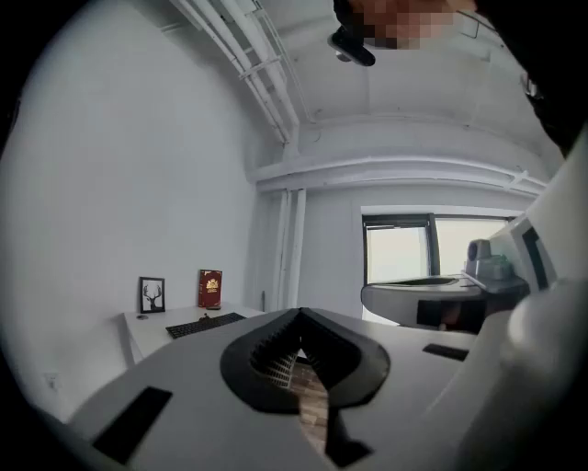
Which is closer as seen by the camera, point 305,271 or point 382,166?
point 382,166

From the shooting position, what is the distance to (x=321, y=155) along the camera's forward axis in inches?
43.10

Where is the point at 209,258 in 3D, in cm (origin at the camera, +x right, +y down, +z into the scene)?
(-66.3, 15.6, 97.2)

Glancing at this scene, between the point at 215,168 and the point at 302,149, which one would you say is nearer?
the point at 215,168

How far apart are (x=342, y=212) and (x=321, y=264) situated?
23.47 inches

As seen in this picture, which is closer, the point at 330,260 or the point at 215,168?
the point at 215,168

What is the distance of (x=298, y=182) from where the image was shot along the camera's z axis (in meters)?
1.38

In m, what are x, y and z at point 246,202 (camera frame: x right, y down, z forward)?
(-0.511, -0.368, 1.386)

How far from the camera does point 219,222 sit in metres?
1.06

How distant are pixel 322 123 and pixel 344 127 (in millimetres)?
317

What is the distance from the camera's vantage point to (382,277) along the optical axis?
142.1 centimetres

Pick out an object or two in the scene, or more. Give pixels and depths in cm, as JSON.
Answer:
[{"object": "keyboard", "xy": [203, 324], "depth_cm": 55.2}, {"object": "red book", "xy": [209, 289], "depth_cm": 89.9}]

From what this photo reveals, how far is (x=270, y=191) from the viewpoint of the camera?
1619 millimetres

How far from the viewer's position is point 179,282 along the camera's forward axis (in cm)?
72.8

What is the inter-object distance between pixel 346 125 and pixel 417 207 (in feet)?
4.54

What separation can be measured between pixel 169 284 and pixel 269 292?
41.93 inches

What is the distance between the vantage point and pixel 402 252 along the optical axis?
1397mm

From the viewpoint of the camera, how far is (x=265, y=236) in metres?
1.70
